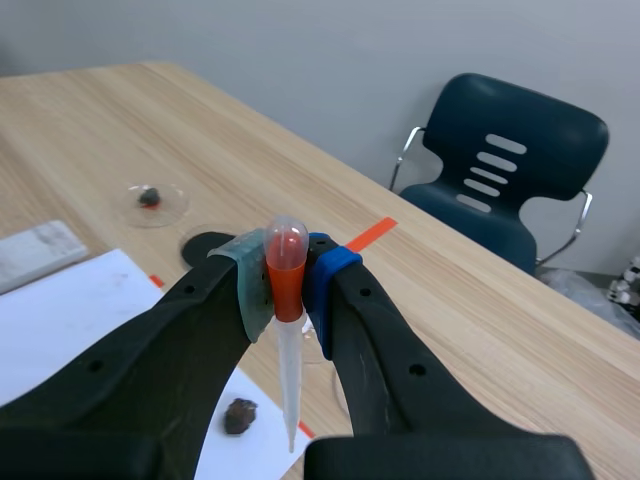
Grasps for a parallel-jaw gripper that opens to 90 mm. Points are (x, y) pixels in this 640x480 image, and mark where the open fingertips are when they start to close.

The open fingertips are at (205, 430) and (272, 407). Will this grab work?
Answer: Yes

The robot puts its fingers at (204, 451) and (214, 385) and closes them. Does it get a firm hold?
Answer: No

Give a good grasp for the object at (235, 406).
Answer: [[212, 417], [266, 420]]

